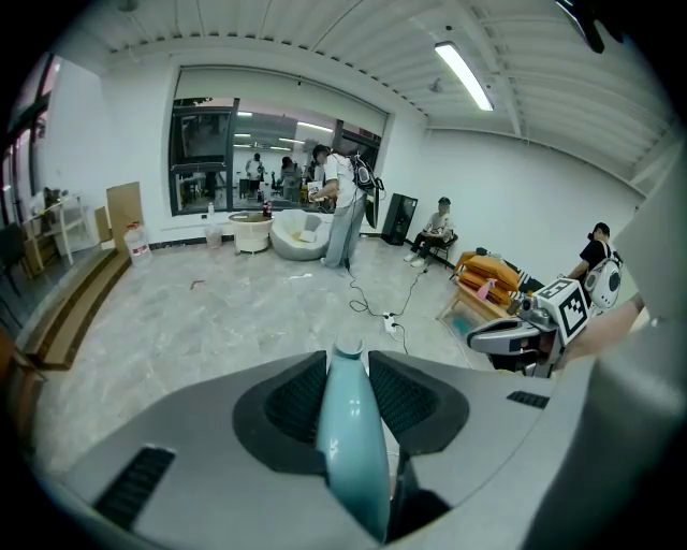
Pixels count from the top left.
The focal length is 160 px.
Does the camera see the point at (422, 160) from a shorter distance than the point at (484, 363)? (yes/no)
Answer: no
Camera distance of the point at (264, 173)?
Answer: 2.13 m
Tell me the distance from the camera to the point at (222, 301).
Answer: 1.15 m
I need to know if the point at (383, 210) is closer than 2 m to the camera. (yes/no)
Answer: no
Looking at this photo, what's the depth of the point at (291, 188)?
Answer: 2.44 m
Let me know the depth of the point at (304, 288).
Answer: 1.54 m
